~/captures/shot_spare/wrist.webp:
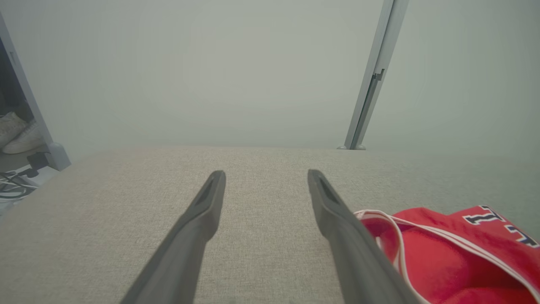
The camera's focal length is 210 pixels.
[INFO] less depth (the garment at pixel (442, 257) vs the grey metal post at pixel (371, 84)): the garment
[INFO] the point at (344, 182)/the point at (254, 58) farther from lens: the point at (254, 58)
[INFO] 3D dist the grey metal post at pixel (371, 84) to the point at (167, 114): 0.642 meters
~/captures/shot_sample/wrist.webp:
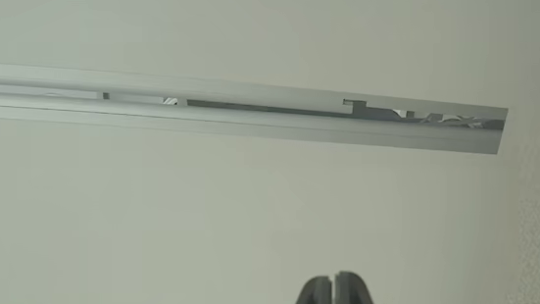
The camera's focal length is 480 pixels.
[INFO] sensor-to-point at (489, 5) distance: 0.667 meters
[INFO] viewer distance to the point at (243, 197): 0.804 meters
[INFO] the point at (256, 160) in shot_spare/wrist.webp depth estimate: 0.358 meters
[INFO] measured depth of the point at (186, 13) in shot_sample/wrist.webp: 0.739 meters
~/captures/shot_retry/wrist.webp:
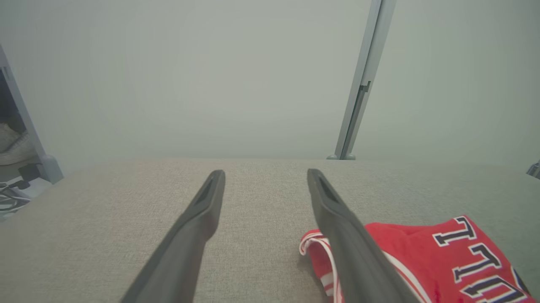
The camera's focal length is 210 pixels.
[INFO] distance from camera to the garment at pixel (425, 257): 0.177 meters
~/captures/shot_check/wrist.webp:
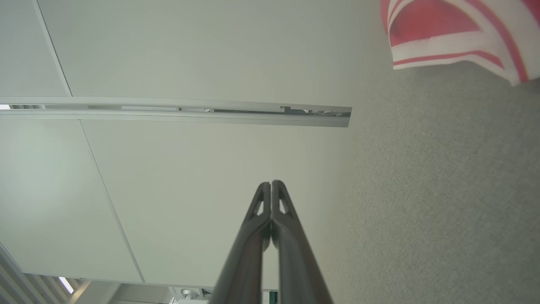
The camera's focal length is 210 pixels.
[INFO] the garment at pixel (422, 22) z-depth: 0.161 meters
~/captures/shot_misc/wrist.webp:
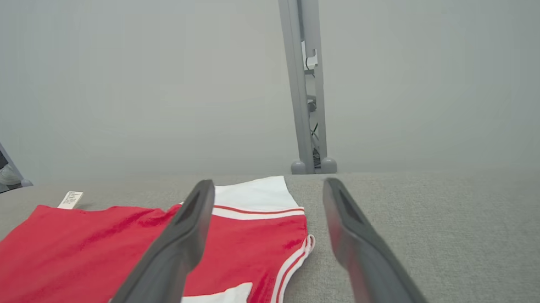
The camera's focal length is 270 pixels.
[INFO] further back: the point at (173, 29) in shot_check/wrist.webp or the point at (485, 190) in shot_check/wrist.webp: the point at (173, 29) in shot_check/wrist.webp
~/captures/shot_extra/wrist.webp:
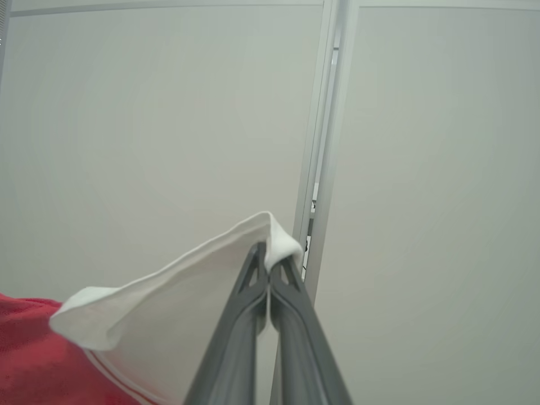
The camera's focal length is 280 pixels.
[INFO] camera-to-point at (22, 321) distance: 0.159 meters
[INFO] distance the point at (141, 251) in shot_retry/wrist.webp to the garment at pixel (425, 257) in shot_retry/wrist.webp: 0.276 meters
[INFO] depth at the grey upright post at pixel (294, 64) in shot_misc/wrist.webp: 0.601 meters
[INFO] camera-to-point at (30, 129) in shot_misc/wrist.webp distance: 0.805 meters
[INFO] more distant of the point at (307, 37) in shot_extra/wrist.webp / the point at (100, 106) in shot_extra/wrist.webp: the point at (100, 106) in shot_extra/wrist.webp
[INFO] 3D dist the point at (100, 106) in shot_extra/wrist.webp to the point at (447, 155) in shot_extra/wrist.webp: 0.886 meters
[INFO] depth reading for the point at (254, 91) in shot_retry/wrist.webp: 0.616 meters
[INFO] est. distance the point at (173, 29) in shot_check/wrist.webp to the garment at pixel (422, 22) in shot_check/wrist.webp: 0.682 meters
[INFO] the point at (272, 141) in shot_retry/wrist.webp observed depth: 0.702 meters
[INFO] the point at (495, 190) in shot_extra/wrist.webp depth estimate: 0.566 meters
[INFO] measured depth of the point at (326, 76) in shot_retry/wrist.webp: 0.625 meters
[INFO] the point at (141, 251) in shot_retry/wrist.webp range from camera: 0.214 meters
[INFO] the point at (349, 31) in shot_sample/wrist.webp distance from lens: 0.709 meters
